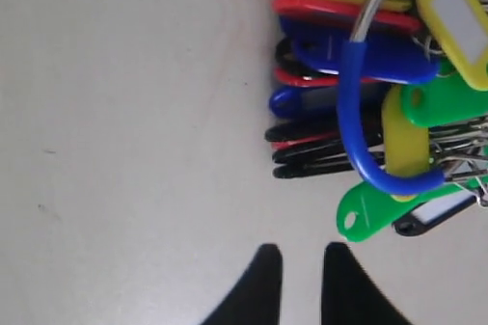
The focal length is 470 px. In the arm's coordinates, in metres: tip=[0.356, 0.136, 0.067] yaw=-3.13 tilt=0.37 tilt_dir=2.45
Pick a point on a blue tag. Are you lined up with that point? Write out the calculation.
Blue tag: pixel (393, 61)
Spot straight below the gripper: (251, 134)
Offset right in the image ≈ 0.038 m
Offset up in the image ≈ 0.038 m
Image right, in the arm's axes = (cos(yaw), sin(yaw)) = (cos(-3.13), sin(-3.13)) = (-1.000, -0.012)
Image up, in the arm's axes = (-sin(yaw), cos(yaw)) = (0.012, -1.000)
Move = offset right · image right + offset up · image up = 0.038 · (-1.000, -0.012) + 0.038 · (0.012, -1.000) = (-0.038, -0.038) m
Target = tip + move = (0.356, 0.136) + (-0.038, -0.038) = (0.318, 0.098) m
Length of the move = √((-0.038)² + (-0.038)²) = 0.054 m
Lined up (within 0.02 m)? 0.054 ≥ 0.02, so no
